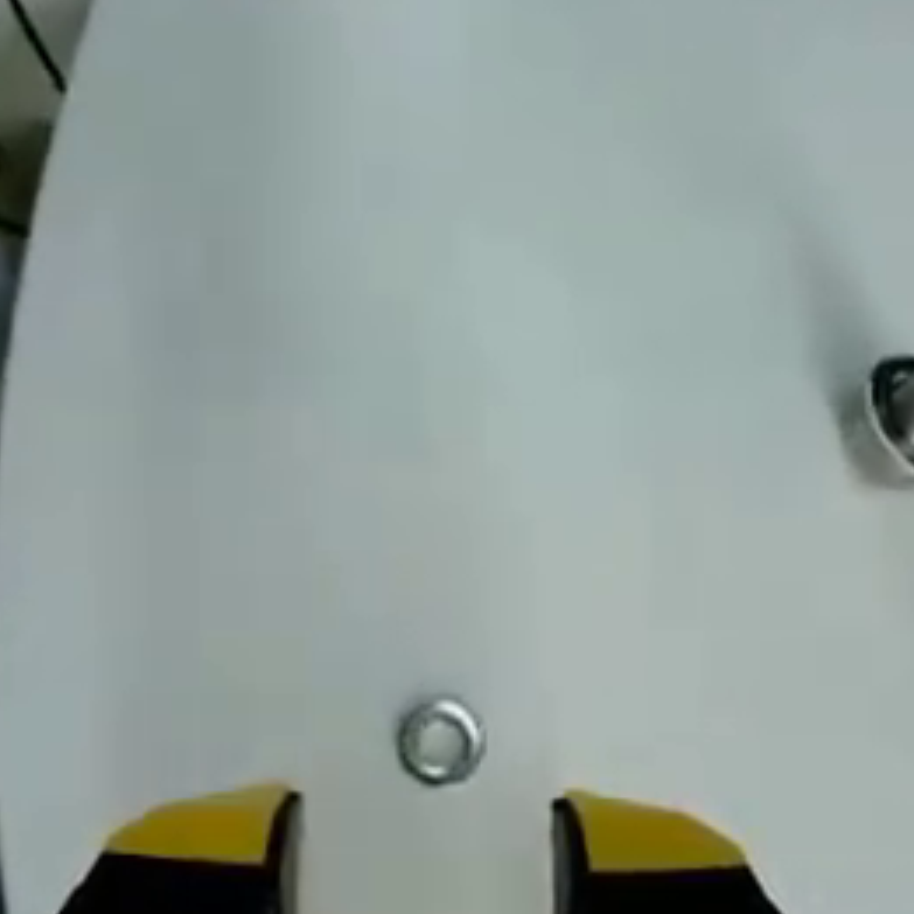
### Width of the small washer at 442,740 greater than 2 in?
no

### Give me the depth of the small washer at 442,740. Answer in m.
0.157

